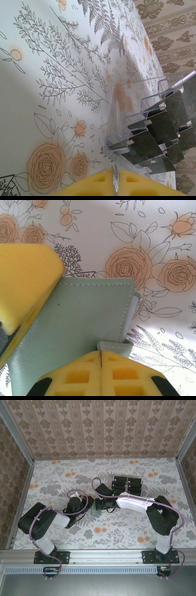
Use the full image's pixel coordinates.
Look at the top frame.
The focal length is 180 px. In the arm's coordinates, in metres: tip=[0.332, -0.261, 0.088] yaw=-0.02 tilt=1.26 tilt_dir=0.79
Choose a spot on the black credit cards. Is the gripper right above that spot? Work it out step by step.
Black credit cards: pixel (148, 144)
Going straight down, the gripper lands at: (20, 177)
Offset right in the picture ~ 0.153 m
Offset up in the picture ~ 0.036 m
Picture right, in the arm's axes = (cos(yaw), sin(yaw)) = (cos(-0.02), sin(-0.02)) = (1.000, -0.020)
Picture up, in the arm's axes = (-sin(yaw), cos(yaw)) = (0.020, 1.000)
Move = offset right * picture right + offset up * picture up = 0.153 * (1.000, -0.020) + 0.036 * (0.020, 1.000) = (0.154, 0.033) m
Target = tip + move = (0.332, -0.261) + (0.154, 0.033) = (0.486, -0.228) m
Distance to move = sqrt(0.154**2 + 0.033**2) = 0.157 m
Lined up (within 0.02 m)? 0.157 >= 0.02, so no
